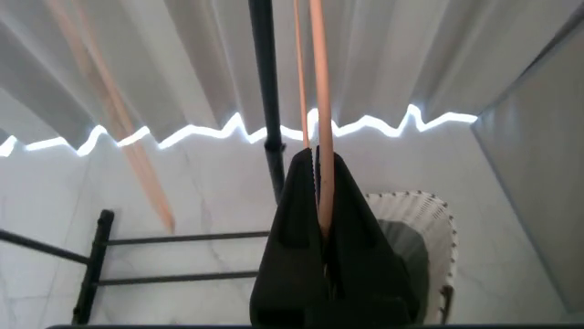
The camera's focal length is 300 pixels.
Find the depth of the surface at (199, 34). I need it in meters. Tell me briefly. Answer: I'd say 0.87 metres.
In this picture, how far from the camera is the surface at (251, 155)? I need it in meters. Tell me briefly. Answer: It's roughly 1.27 metres from the lens.
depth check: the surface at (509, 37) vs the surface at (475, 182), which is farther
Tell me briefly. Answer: That would be the surface at (475, 182).
